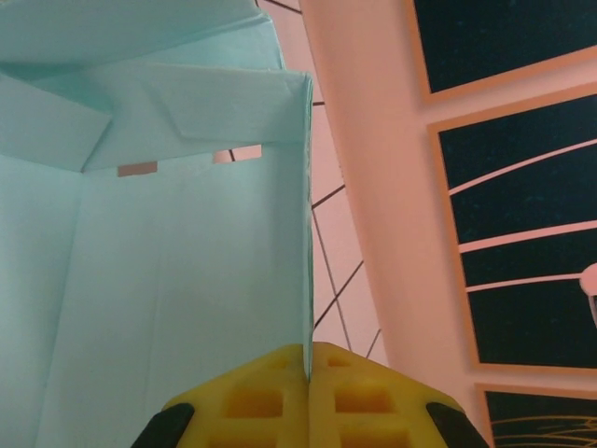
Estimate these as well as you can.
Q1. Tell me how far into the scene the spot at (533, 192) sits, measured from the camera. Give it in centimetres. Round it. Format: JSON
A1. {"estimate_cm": 40}

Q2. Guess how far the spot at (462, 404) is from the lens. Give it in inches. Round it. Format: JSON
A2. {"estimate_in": 20}

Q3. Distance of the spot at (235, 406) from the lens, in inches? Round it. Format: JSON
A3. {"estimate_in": 3}

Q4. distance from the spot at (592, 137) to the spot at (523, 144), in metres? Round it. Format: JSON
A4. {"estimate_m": 0.06}

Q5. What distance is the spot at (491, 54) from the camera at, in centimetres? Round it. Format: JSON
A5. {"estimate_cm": 38}

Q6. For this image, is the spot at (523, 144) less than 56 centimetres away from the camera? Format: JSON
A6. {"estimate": true}

